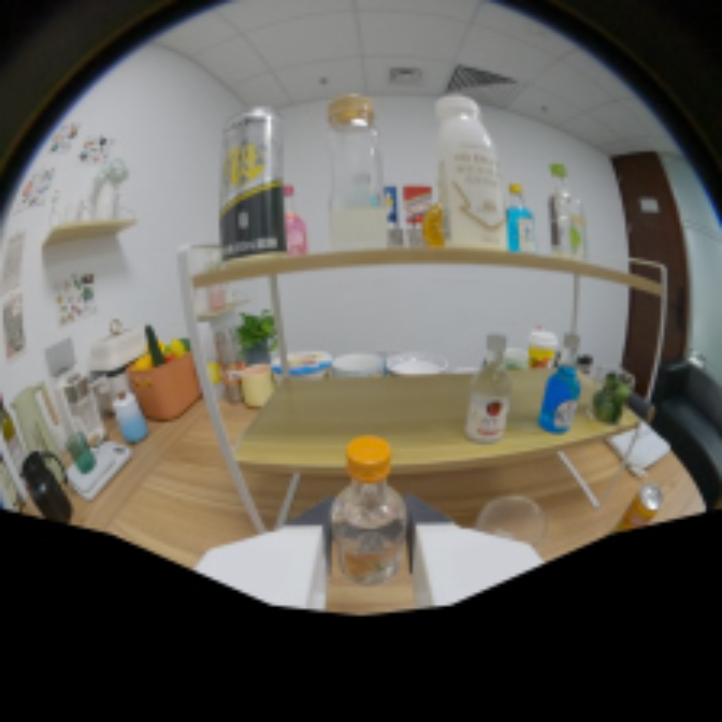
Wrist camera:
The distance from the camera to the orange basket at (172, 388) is 58.6 centimeters.
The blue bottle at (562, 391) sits 21.7 centimeters from the camera.
